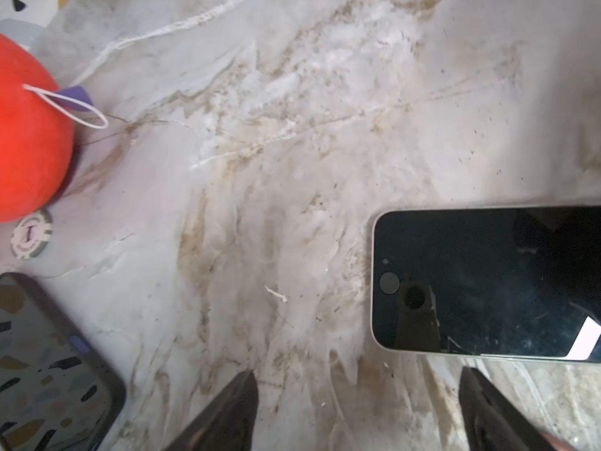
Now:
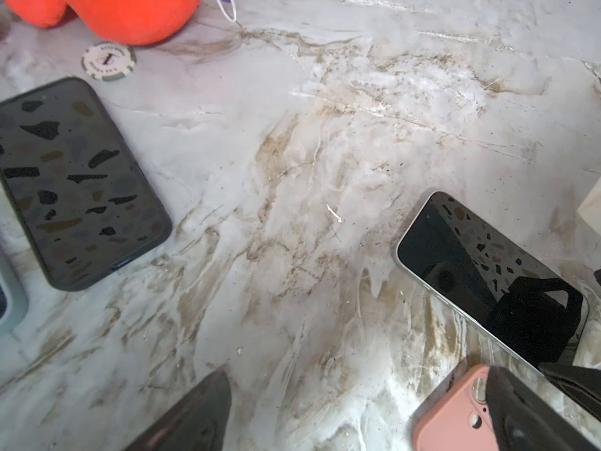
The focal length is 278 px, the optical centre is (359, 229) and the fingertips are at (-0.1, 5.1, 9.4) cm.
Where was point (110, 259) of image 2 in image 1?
out of view
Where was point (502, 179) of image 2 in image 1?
[478, 130]
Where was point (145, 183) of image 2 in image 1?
[87, 352]
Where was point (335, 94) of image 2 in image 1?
[236, 140]
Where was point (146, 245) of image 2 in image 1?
[104, 421]
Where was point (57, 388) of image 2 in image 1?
out of view
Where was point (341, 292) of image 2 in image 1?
[312, 393]
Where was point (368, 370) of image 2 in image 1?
out of view
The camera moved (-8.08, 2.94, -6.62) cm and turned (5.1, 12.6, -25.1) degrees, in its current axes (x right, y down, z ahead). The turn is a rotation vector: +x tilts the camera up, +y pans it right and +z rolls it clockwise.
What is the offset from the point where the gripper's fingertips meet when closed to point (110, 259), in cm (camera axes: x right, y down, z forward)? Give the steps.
Same point in image 1: out of view, so can't triangulate
Depth by eye ≈ 18.0 cm
Right of the camera ≈ -16.2 cm
Down from the camera ≈ 1.7 cm
From the fingertips = (right, down, depth) − fingertips = (-16.2, 1.7, 18.0) − (-0.1, 5.1, 9.4) = (-16.1, -3.4, 8.6) cm
Would closing now pinch that exact spot? no
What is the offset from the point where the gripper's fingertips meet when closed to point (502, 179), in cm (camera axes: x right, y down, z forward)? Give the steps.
Same point in image 1: (478, 130)
Lens distortion: small
With the camera's turn undone = (478, 130) rotated by (-5.1, -12.6, 25.1) degrees = (433, 204)
Shift in x = 433 − 502 = -69 px
Pixels from centre = 433 − 359 = 74 px
Depth = (focal length × move right − pixels from centre × move ahead) / shift = (278 × (-8.08) − 74 × (-6.62)) / (-69) = (-2246.24 − (-489.88)) / (-69) = -1756.36 / (-69) = 25.5 cm
Right of the camera ≈ 13.1 cm
Down from the camera ≈ -4.3 cm
From the fingertips = (right, down, depth) − fingertips = (13.1, -4.3, 25.5) − (-0.1, 5.1, 9.4) = (13.2, -9.4, 16.1) cm
Would closing now pinch that exact spot? no
